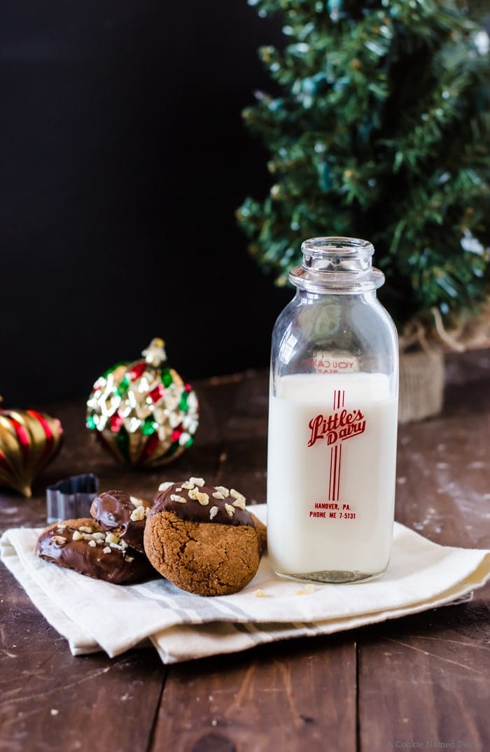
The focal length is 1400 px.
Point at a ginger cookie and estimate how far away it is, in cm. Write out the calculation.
Location: (202, 538)
Edges: (159, 494), (247, 582)
Span in pixels = √((247 - 159)² + (582 - 494)²) = 124 px
Real span ≈ 7.4 cm
Depth = focal length · real span / span in pixels = 1400 · 7.4 / 124 = 83.5 cm
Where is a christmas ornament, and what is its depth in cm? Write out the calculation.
Location: (143, 409)
Edges: (142, 351), (150, 465)
Span in pixels = √((150 - 142)² + (465 - 351)²) = 114 px
Real span ≈ 9.1 cm
Depth = focal length · real span / span in pixels = 1400 · 9.1 / 114 = 111.8 cm
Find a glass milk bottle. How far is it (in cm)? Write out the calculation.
Location: (333, 420)
Edges: (327, 580), (336, 237)
Span in pixels = √((336 - 327)² + (580 - 237)²) = 343 px
Real span ≈ 20.6 cm
Depth = focal length · real span / span in pixels = 1400 · 20.6 / 343 = 84.1 cm
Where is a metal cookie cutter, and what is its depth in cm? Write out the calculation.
Location: (71, 498)
Edges: (47, 516), (98, 478)
Span in pixels = √((98 - 47)² + (516 - 478)²) = 64 px
Real span ≈ 4.6 cm
Depth = focal length · real span / span in pixels = 1400 · 4.6 / 64 = 100.6 cm
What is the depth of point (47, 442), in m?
1.07
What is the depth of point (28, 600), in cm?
86.5
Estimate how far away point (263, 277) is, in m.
1.46
